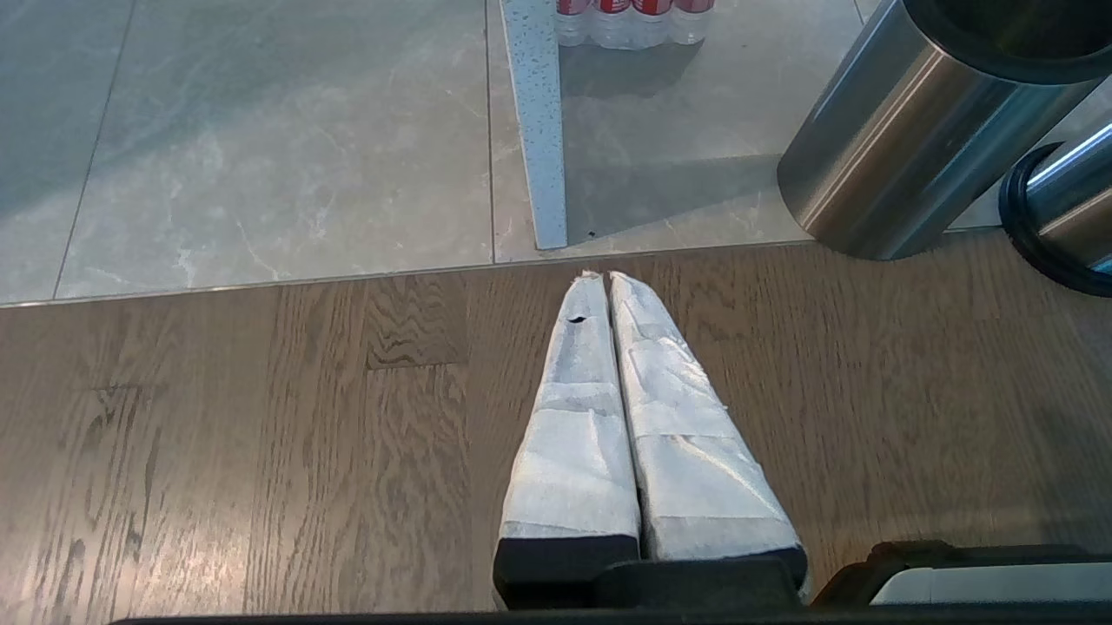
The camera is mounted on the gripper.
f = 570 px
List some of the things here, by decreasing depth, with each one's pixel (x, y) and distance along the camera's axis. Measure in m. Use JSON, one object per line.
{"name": "metal trash can", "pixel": [1055, 204], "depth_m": 0.717}
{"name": "metal trash can", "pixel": [933, 101], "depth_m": 0.538}

